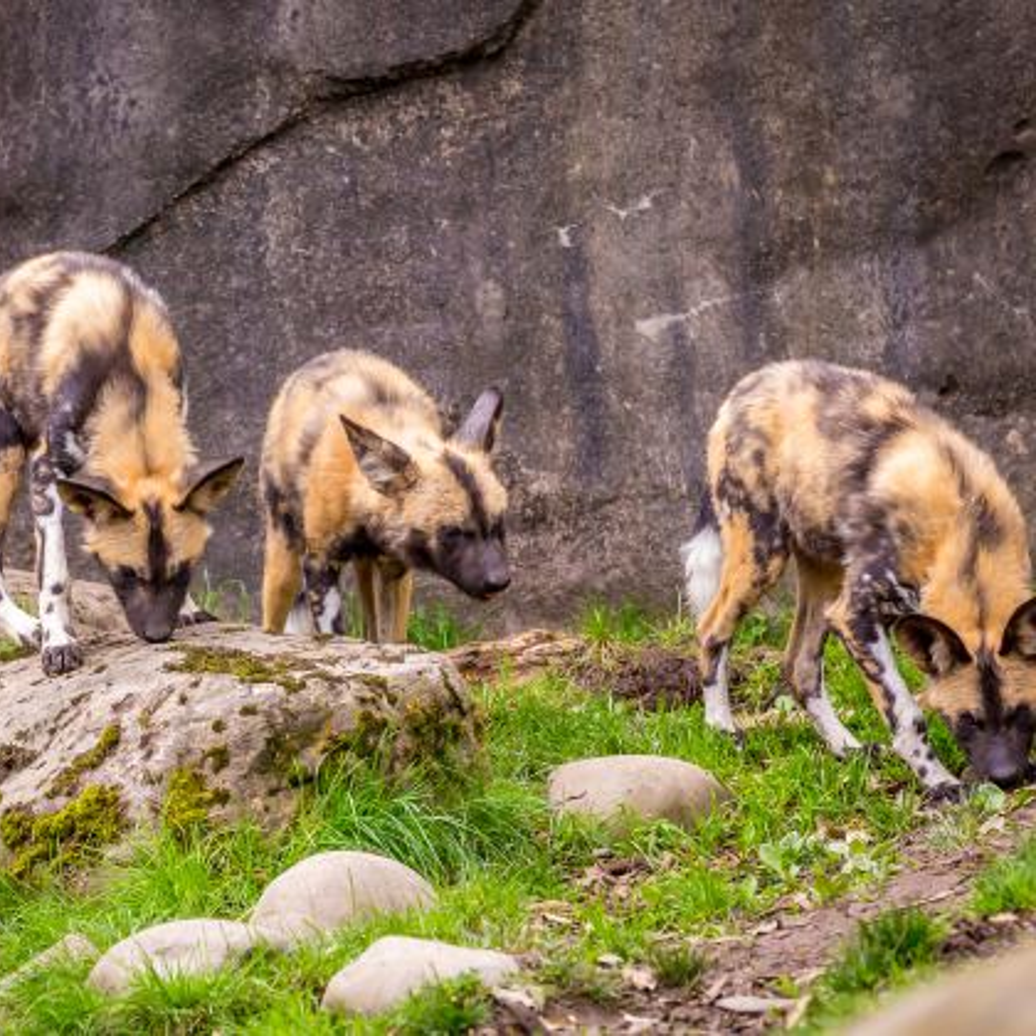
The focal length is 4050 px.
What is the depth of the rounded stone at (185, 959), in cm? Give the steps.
Opposite edges: (88, 975), (261, 938)
Real span ≈ 35.1 cm
Apparent span = sqrt((261 - 88)^2 + (975 - 938)^2) = 177 px
Distance from the camera = focal length * real span / apparent span = 4050 * 35.1 / 177 = 803.1 cm
